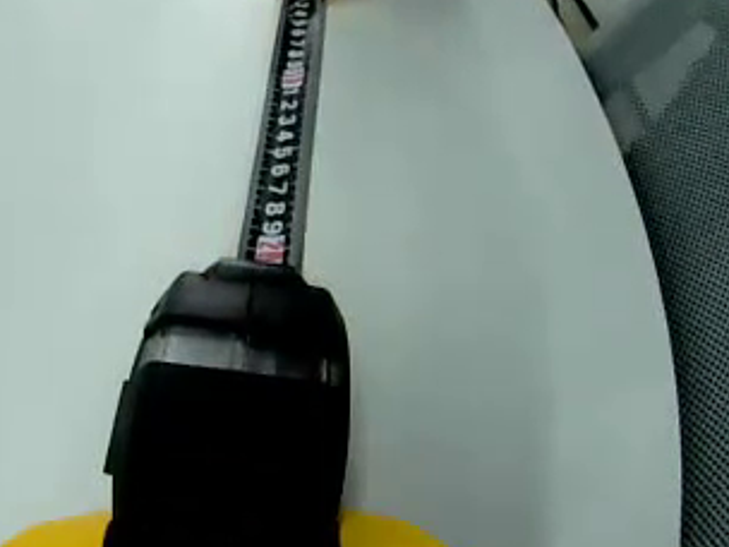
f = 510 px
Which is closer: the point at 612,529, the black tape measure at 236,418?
the black tape measure at 236,418
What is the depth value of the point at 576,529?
18.0 centimetres
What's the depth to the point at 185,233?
19.1 centimetres
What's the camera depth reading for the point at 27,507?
12.7 centimetres
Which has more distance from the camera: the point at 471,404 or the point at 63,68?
the point at 63,68
